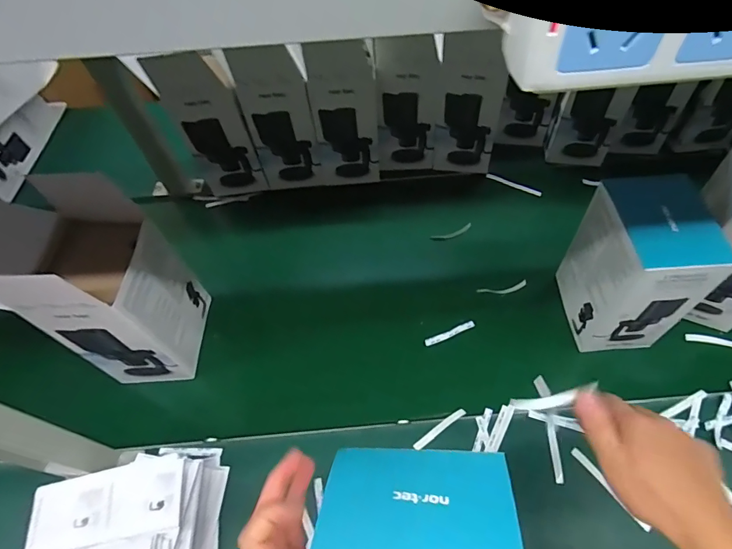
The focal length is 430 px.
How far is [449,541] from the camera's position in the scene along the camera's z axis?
302 millimetres

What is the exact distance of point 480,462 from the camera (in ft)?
1.188

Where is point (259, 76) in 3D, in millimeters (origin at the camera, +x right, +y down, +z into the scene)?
(-168, -316, 702)

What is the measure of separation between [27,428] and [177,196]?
51.4 centimetres

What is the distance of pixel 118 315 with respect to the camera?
0.531 meters

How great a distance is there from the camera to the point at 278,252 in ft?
3.207

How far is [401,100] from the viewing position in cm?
77.8

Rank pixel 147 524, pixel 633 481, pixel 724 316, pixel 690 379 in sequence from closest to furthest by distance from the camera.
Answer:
1. pixel 633 481
2. pixel 147 524
3. pixel 724 316
4. pixel 690 379

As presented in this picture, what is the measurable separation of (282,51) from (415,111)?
0.256 m

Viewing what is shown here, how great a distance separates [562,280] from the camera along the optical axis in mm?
700

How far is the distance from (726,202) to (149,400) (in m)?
1.023

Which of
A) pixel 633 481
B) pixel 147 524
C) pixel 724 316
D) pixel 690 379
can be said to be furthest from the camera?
pixel 690 379

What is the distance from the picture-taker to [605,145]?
82.9 centimetres

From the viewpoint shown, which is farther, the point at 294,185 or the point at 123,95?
the point at 294,185

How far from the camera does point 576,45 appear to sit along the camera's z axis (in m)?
0.140

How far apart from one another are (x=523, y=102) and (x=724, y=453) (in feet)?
2.218

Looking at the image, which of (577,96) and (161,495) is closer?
(161,495)

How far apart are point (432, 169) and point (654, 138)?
45.6 cm

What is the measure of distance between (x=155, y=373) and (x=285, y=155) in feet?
1.450

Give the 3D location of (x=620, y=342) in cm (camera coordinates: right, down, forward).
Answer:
(40.1, 10.7, 64.6)

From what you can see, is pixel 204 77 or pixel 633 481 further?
pixel 204 77

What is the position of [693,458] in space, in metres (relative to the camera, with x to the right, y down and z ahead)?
(0.261, 0.146, 0.324)

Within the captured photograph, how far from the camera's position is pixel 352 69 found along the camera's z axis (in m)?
0.709
